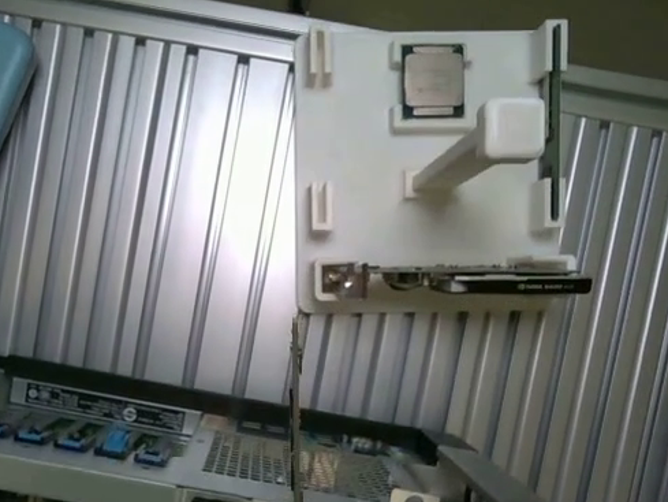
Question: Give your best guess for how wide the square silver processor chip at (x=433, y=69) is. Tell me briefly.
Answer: Somewhere near 4.4 centimetres.

